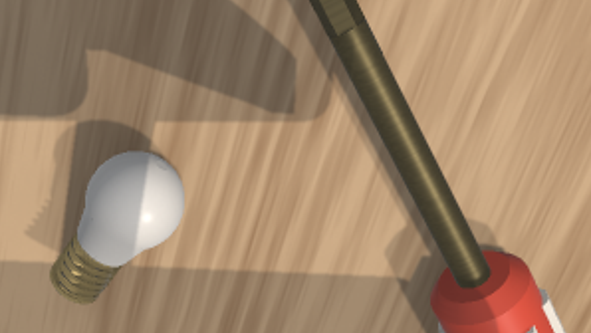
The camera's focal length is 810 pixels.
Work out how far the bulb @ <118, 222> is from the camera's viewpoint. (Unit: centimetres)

15.3 centimetres

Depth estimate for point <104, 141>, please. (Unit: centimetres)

16.6 centimetres

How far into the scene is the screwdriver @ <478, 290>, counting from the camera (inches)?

6.5 inches

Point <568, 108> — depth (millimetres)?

166 millimetres

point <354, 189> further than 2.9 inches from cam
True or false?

True

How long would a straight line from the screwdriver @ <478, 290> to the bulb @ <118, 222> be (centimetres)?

7.2 centimetres

